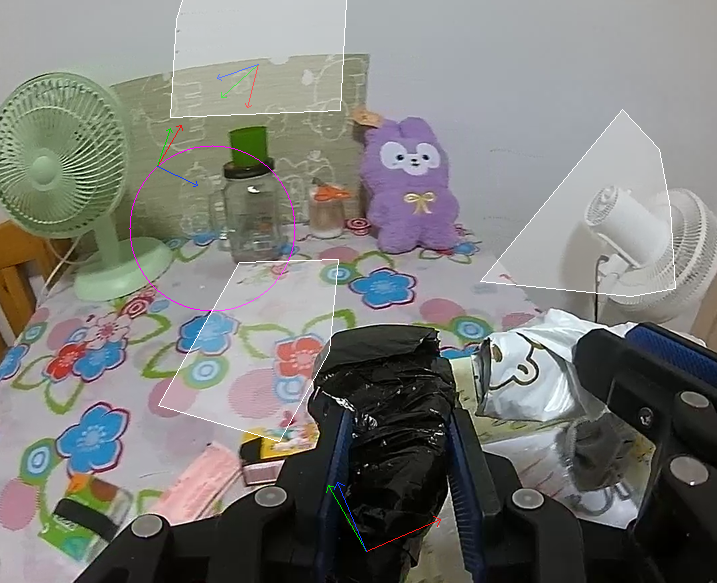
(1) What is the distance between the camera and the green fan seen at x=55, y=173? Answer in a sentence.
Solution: The range from the camera to the green fan seen at x=55, y=173 is 368 millimetres.
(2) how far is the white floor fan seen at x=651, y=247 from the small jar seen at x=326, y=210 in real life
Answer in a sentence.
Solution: From the small jar seen at x=326, y=210 to the white floor fan seen at x=651, y=247 it is 577 millimetres.
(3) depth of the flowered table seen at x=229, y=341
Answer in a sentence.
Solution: Relative to the camera, the flowered table seen at x=229, y=341 sits at a depth of 428 millimetres.
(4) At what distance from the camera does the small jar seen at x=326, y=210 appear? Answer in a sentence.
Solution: The small jar seen at x=326, y=210 is at a depth of 613 millimetres.
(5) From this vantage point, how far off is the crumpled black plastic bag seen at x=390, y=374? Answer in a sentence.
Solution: By my estimate, the crumpled black plastic bag seen at x=390, y=374 is 128 millimetres from the camera.
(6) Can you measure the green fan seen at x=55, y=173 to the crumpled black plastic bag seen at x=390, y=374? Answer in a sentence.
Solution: The direct distance between the green fan seen at x=55, y=173 and the crumpled black plastic bag seen at x=390, y=374 works out to 465 millimetres.
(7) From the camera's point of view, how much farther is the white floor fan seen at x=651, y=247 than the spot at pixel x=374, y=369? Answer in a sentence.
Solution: The depth of the white floor fan seen at x=651, y=247 exceeds that of the spot at pixel x=374, y=369 by 477 millimetres.
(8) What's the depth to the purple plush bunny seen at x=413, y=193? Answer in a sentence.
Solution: The scene depth at the purple plush bunny seen at x=413, y=193 is 570 millimetres.
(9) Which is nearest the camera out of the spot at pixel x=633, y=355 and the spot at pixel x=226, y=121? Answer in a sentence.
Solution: Of the spot at pixel x=633, y=355 and the spot at pixel x=226, y=121, nearest the camera position is the spot at pixel x=633, y=355.
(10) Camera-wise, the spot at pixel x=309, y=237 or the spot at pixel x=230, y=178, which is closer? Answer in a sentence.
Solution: From the camera's viewpoint, the closer of the spot at pixel x=309, y=237 and the spot at pixel x=230, y=178 is the spot at pixel x=230, y=178.
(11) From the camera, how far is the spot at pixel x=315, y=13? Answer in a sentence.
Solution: From the viewpoint of this photo, the spot at pixel x=315, y=13 is 527 millimetres away.
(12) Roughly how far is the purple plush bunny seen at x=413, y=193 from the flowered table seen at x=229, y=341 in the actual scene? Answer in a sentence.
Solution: The real-world distance between the purple plush bunny seen at x=413, y=193 and the flowered table seen at x=229, y=341 is approximately 321 millimetres.
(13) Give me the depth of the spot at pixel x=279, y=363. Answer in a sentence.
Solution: Looking through the camera, the spot at pixel x=279, y=363 is about 398 millimetres away.
